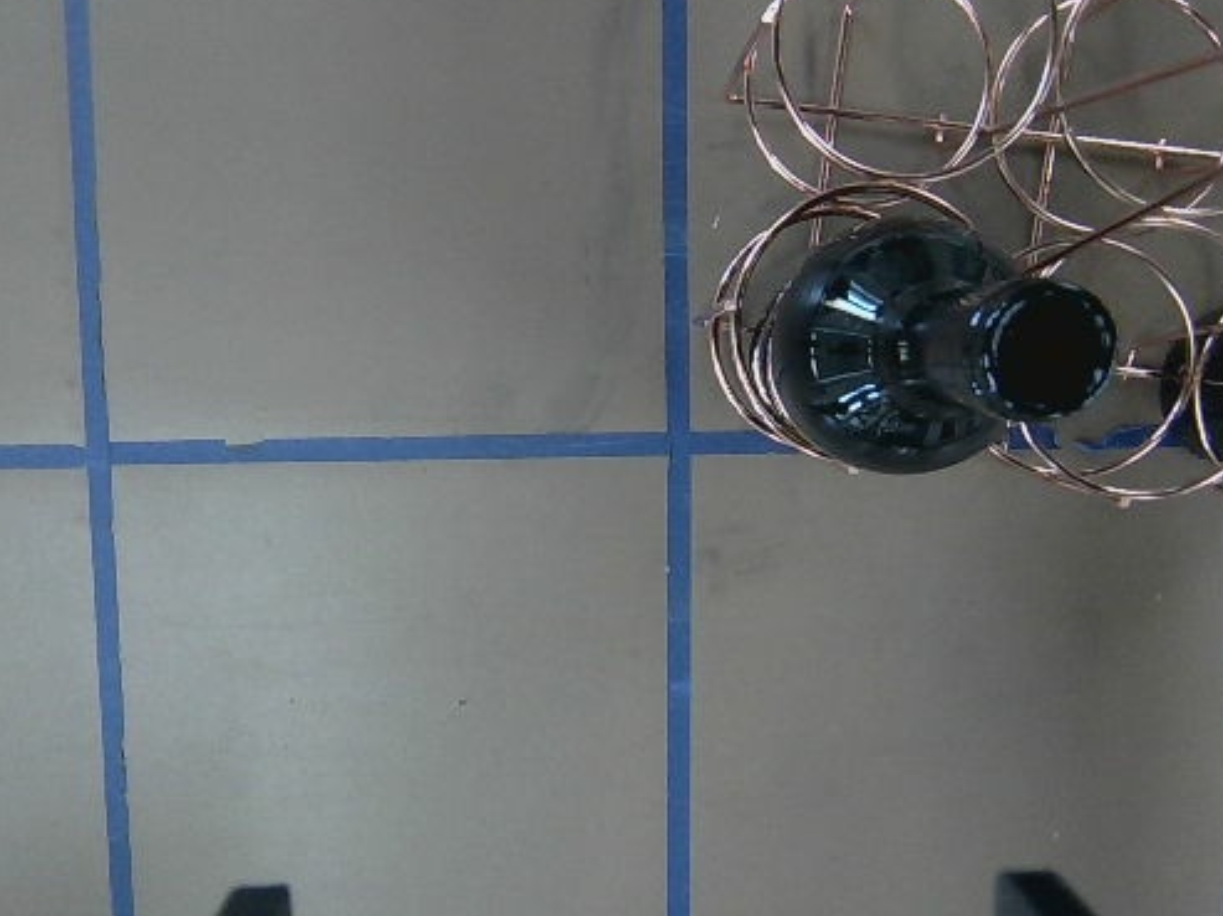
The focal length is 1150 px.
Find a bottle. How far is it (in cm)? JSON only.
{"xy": [911, 343], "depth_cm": 27.6}
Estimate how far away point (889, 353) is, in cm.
28.7
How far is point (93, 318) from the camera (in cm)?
48.3
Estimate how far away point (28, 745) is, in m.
0.503
